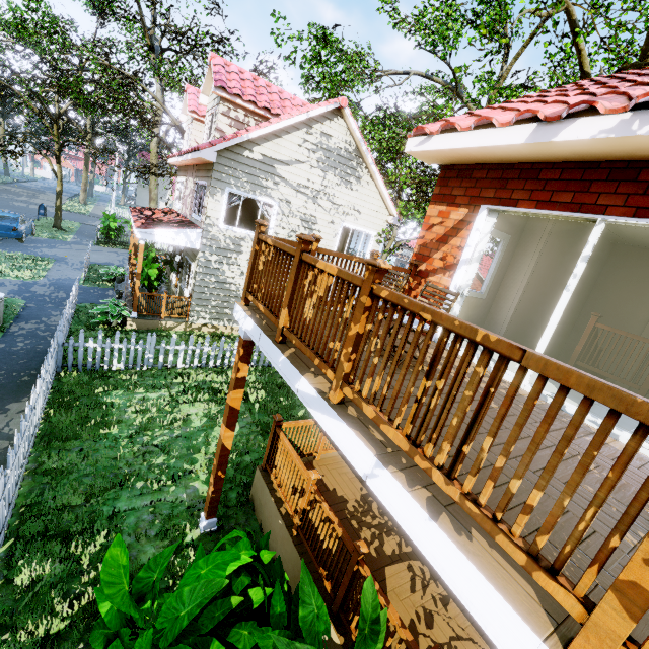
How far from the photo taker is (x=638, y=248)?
8.00 meters

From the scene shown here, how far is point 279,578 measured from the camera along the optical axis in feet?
10.7

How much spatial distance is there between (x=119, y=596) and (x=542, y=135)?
5.61m

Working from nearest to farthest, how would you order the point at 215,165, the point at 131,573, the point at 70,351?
1. the point at 131,573
2. the point at 70,351
3. the point at 215,165

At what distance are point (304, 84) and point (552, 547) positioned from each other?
24.1 metres

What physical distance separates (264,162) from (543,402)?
11254mm

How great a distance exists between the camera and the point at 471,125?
421 centimetres

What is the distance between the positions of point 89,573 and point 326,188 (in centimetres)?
1281

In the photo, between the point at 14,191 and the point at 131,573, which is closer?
the point at 131,573

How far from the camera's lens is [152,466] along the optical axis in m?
6.13

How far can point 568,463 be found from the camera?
8.31ft

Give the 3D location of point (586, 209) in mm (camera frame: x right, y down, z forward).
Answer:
(2971, -1304, 3678)

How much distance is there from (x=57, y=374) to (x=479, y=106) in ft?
69.2

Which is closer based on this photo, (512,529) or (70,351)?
(512,529)

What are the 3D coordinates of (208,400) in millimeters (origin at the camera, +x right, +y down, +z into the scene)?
(-3069, 1997, 8578)

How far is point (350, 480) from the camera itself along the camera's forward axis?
605 cm

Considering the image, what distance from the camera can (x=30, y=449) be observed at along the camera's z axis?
5.89 m

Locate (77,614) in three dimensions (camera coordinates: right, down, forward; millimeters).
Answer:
(-2950, 3459, 3877)

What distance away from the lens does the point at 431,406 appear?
5.79 ft

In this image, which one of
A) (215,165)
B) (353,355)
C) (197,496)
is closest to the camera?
(353,355)

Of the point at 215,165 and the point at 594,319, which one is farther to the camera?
the point at 215,165

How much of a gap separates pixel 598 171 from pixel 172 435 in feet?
27.2

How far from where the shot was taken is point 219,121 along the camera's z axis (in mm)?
10805
